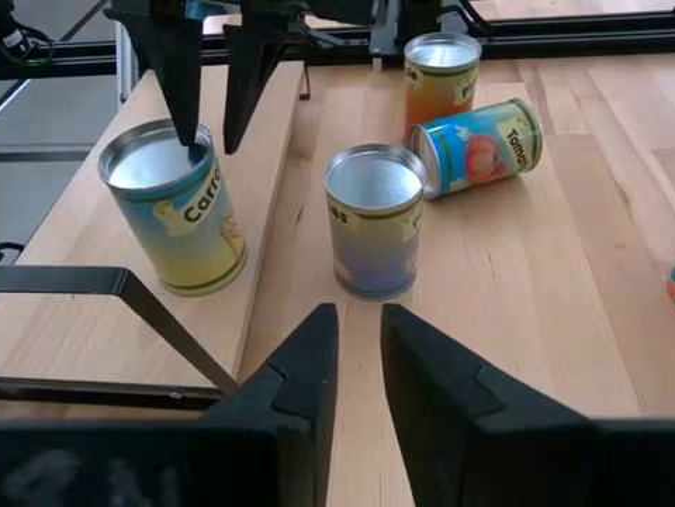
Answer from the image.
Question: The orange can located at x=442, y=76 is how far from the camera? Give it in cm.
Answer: 39.5 centimetres

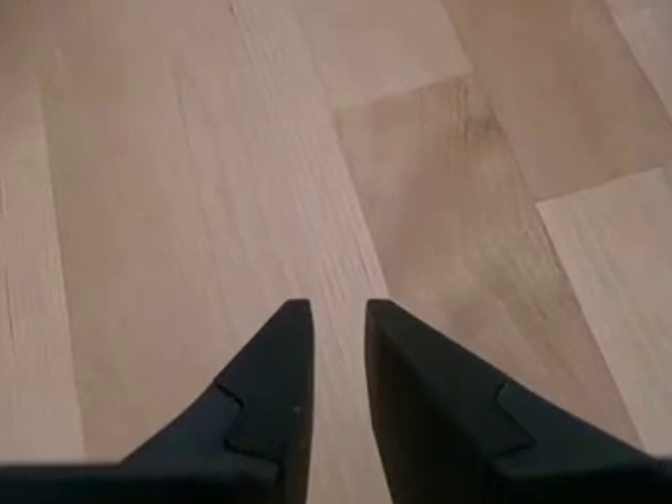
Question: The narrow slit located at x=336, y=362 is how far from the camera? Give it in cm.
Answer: 17.5 centimetres

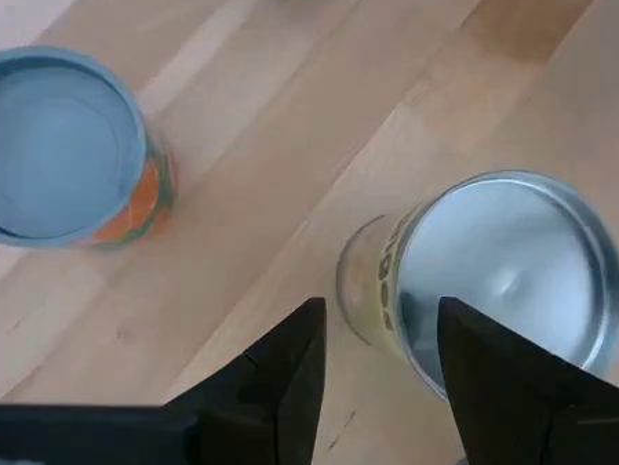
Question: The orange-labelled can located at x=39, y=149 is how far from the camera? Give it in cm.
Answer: 14.9 centimetres

